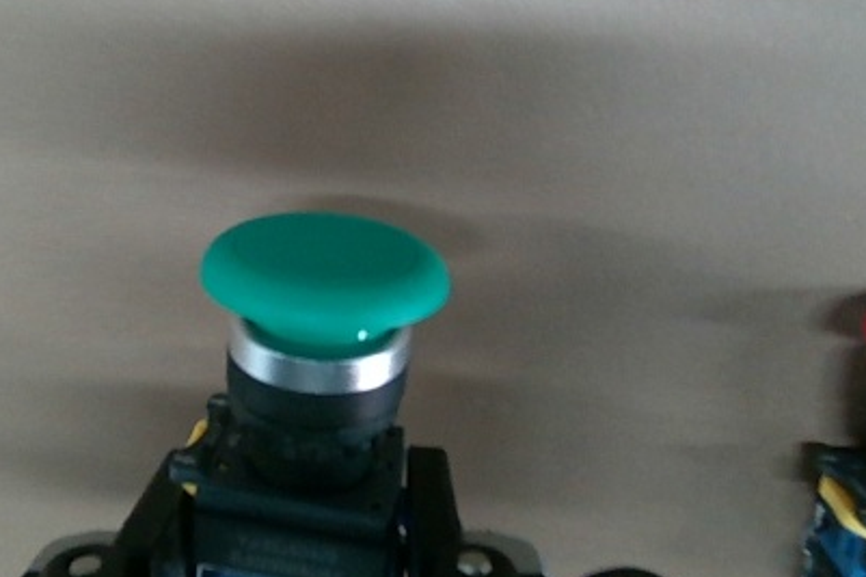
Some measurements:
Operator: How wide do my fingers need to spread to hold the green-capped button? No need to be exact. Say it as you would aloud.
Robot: four centimetres
